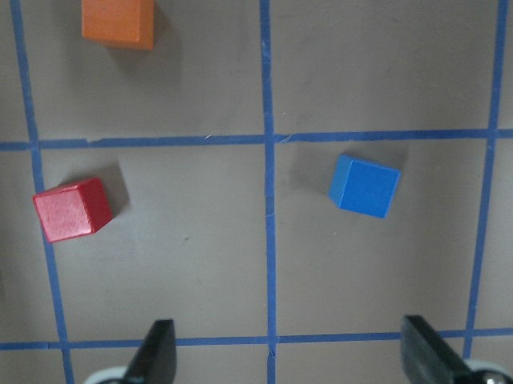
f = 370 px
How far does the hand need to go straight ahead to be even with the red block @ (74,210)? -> 20 centimeters
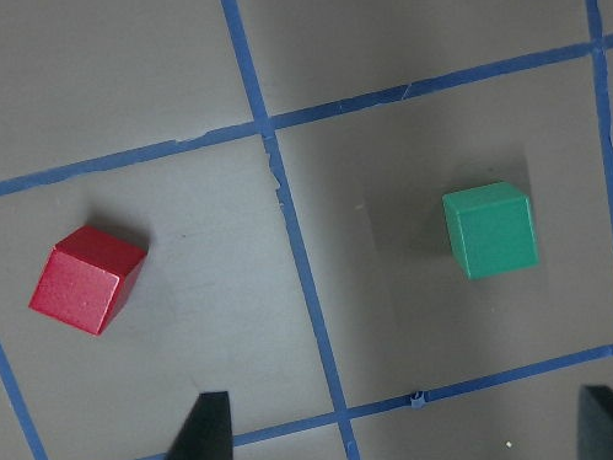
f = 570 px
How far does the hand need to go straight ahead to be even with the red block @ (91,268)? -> 21 centimeters
